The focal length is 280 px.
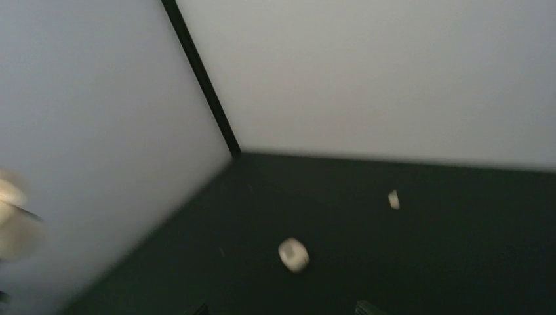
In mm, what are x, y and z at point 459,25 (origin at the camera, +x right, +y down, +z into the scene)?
(335, -242, 510)

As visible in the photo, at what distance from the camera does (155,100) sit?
83.5cm

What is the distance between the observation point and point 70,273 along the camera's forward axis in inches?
27.06

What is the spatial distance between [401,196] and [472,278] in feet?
0.70

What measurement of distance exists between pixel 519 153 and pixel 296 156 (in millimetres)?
536

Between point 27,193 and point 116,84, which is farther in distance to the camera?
point 116,84

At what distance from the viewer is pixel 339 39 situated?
641 millimetres

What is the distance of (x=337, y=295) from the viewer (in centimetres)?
46.2

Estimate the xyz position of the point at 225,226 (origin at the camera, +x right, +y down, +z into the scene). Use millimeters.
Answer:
(-123, 168, 706)

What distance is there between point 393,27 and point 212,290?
2.081ft

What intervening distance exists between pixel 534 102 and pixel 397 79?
24.3cm

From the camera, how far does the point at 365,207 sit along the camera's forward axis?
2.011 feet

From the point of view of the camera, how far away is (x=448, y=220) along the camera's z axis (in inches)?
20.33

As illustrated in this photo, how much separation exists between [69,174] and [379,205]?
28.43 inches

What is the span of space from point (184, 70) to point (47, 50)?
358 mm

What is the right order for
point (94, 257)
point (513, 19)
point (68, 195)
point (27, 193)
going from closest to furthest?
point (513, 19)
point (27, 193)
point (68, 195)
point (94, 257)

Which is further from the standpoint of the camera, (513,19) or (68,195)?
(68,195)

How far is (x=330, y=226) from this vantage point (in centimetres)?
59.4

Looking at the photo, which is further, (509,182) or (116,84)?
(116,84)

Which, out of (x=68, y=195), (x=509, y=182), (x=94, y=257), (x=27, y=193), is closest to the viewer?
(x=509, y=182)

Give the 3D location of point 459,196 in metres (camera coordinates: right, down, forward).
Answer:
(0.365, 0.075, 0.557)

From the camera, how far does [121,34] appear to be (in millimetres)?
750

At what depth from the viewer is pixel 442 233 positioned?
19.57 inches
